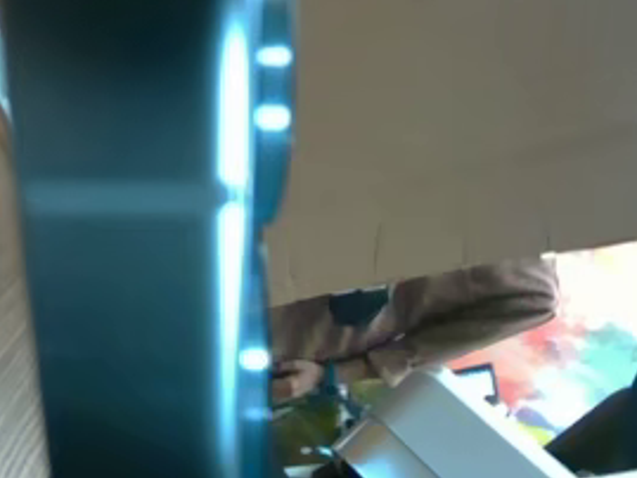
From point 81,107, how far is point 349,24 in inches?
34.55

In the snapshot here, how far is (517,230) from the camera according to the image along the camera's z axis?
3.375 feet

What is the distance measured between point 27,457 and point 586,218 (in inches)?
30.31

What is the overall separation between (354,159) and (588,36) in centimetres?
29.8

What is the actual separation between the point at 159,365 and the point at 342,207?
940 mm

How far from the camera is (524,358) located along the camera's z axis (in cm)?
288.6

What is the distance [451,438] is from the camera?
5.58 inches

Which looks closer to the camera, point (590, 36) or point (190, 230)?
point (190, 230)

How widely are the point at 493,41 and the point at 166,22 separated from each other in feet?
3.03

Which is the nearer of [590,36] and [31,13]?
[31,13]

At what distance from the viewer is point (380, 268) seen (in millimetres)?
1038

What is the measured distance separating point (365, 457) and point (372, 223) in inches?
34.11

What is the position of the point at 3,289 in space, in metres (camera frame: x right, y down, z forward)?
(-0.204, 0.034, 0.477)

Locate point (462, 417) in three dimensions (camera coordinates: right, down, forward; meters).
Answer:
(0.024, 0.031, 0.143)

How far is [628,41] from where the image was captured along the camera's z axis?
93.5cm

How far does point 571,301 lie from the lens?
9.176 ft

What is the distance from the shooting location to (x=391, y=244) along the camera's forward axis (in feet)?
3.36

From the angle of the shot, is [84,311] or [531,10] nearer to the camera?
[84,311]

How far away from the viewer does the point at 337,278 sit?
1040 millimetres

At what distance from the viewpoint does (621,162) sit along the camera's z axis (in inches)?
39.25

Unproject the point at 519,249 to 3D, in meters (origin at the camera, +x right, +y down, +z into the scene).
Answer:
(0.249, 0.011, 1.041)
